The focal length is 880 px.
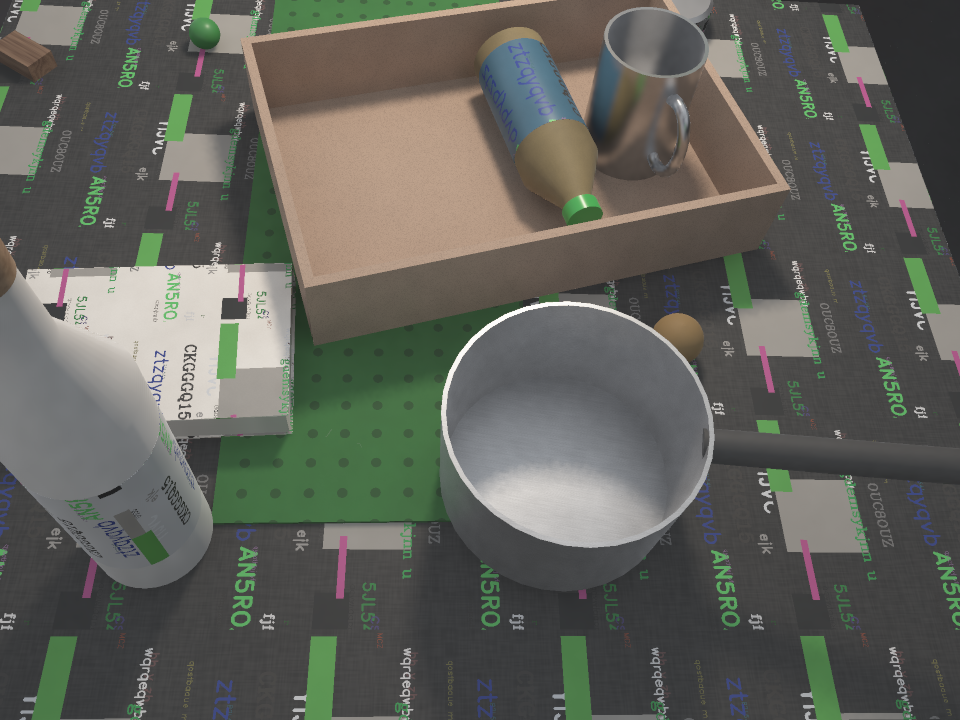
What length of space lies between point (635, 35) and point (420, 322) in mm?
306

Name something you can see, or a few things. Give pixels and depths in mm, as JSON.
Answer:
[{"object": "bottle", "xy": [539, 122], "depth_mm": 709}, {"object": "ball", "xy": [204, 33], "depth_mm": 802}]

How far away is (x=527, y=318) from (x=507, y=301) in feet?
0.356

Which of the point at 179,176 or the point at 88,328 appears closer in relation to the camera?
the point at 88,328

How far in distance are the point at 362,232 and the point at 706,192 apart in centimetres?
30.3

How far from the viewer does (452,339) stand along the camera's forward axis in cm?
67.5

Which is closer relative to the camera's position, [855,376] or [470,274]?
[470,274]

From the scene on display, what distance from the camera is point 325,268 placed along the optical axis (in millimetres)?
697

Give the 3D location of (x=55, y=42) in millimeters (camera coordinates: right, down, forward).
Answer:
(-394, -295, 813)

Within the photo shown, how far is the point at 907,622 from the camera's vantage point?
59.0cm

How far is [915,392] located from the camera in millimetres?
686

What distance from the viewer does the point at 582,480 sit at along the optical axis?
0.618m

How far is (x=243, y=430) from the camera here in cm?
61.6

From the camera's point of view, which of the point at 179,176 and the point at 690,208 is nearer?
the point at 690,208

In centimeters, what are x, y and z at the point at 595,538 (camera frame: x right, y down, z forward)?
(7.9, 12.2, 59.7)

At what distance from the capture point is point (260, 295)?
0.648 m

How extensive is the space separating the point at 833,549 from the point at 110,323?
21.09 inches

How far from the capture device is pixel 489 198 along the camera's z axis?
74.8 cm
